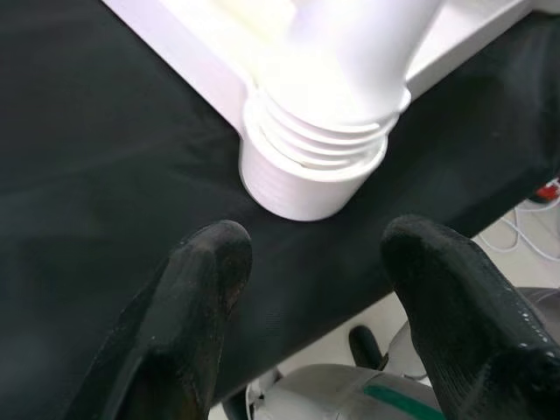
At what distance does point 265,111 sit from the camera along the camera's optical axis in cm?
13.4

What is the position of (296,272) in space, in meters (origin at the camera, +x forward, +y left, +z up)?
(0.158, -0.005, -0.029)

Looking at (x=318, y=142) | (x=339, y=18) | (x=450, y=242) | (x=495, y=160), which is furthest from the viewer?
(x=495, y=160)

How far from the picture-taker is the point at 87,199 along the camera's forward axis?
0.157 metres

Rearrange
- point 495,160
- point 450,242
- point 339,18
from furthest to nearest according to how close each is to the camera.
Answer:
point 495,160, point 339,18, point 450,242

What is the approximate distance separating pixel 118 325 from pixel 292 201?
10.1 centimetres

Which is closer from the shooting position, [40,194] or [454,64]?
[40,194]

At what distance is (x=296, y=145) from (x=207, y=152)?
0.068 metres

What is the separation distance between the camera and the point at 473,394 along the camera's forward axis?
2.43 inches

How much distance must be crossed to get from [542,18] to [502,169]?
17.2 cm

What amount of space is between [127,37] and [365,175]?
0.166 m

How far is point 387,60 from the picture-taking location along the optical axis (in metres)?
0.106

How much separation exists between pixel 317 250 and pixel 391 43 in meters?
0.093

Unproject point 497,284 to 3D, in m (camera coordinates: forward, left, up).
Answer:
(0.064, -0.038, -0.014)

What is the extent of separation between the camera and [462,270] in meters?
0.068

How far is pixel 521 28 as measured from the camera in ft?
0.897

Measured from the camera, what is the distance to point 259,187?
16.0 centimetres

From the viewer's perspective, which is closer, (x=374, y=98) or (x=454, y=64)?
(x=374, y=98)

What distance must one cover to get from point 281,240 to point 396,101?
77 millimetres

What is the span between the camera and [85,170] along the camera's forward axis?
16.4 cm

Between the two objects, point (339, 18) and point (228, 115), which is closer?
point (339, 18)

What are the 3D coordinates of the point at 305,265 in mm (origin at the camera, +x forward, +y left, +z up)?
(160, -10, -26)

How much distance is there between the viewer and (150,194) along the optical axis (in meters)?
0.164
